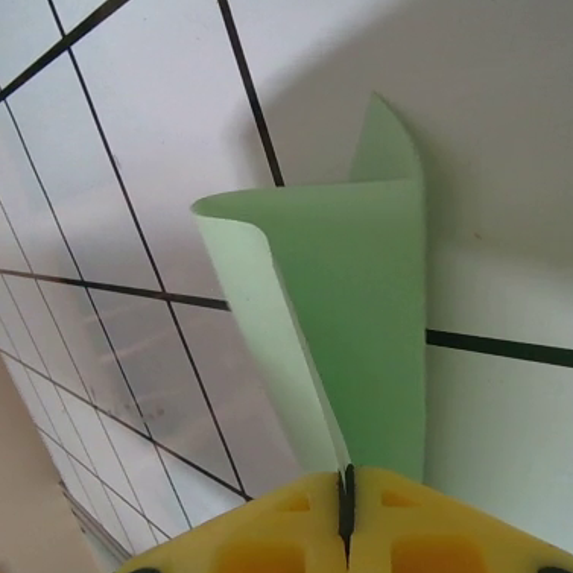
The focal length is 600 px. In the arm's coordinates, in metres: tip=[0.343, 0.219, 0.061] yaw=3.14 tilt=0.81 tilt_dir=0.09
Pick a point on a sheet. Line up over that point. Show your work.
Sheet: pixel (365, 307)
Where the gripper would land: (519, 364)
Gap right in the picture ~ -0.021 m
Gap up in the picture ~ 0.015 m
Picture right, in the arm's axes = (cos(yaw), sin(yaw)) = (cos(3.14), sin(3.14)) = (-1.000, 0.002)
Picture up, in the arm's axes = (-sin(yaw), cos(yaw)) = (-0.002, -1.000)
Move = gap right * picture right + gap up * picture up = -0.021 * (-1.000, 0.002) + 0.015 * (-0.002, -1.000) = (0.021, -0.015) m
Goal = tip + move = (0.343, 0.219) + (0.021, -0.015) = (0.364, 0.204) m
Distance to move = sqrt(0.021**2 + (-0.015)**2) = 0.026 m
Lined up to begin with (within 0.02 m)? 0.026 >= 0.02, so no
